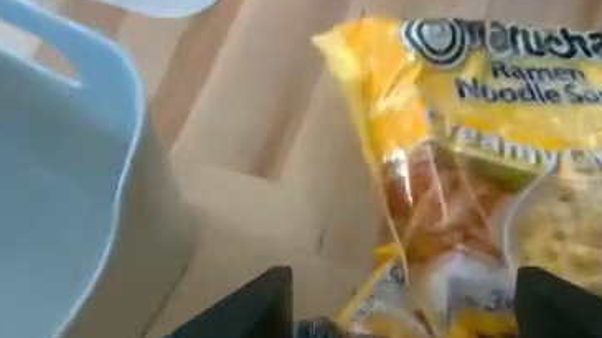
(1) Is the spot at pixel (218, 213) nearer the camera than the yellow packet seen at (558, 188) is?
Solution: Nope
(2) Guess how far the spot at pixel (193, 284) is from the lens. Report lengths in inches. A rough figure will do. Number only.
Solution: 7
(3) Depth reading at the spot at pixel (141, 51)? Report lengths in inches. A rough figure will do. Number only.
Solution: 9
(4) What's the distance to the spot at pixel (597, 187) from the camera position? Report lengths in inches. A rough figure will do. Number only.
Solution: 6
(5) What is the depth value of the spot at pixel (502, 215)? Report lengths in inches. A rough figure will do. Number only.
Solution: 5
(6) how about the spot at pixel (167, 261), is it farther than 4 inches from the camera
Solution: Yep
